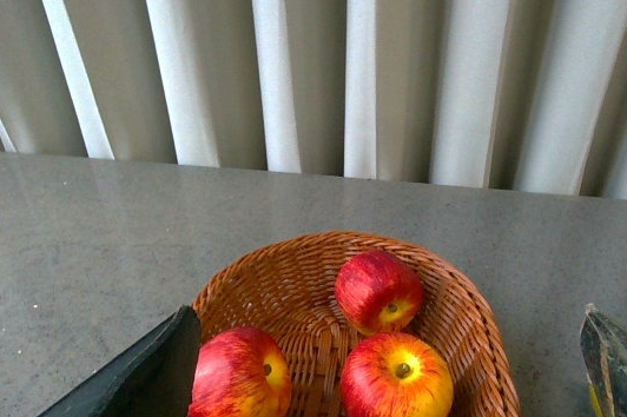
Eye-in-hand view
In the direction the gripper is pointing, how far off is the wicker basket located at 277,289? Reply in plain English.

The approach-axis offset between the TCP and the wicker basket located at 277,289 is 265 mm.

How far do I need to slide sideways to line up with the wicker basket located at 277,289? Reply in plain English.

The off-center distance of the wicker basket located at 277,289 from the gripper centerline is 69 mm left.

